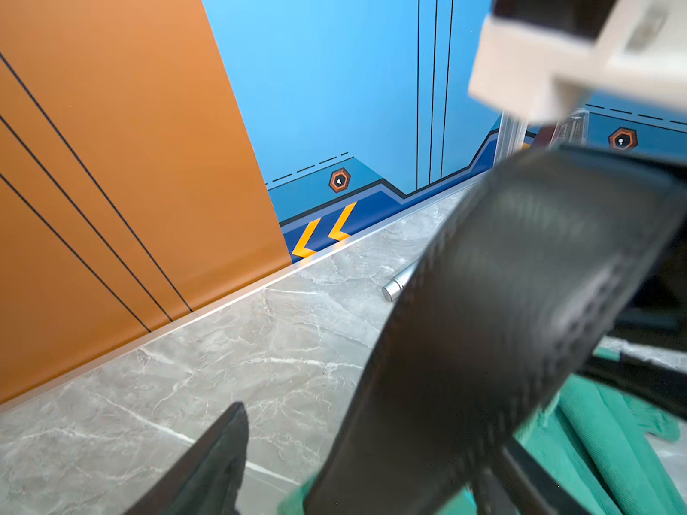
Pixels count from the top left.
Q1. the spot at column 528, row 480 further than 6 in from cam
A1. No

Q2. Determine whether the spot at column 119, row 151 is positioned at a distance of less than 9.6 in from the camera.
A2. No

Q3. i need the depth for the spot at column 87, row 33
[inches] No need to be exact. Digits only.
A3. 12

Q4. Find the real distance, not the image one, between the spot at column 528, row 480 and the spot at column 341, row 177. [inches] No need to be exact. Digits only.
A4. 21

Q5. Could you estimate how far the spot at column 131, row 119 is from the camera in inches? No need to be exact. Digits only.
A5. 15

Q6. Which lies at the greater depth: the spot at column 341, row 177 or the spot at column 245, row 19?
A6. spot at column 341, row 177

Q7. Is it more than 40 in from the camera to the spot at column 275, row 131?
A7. No

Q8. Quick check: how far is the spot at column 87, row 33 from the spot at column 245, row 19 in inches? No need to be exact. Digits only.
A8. 7

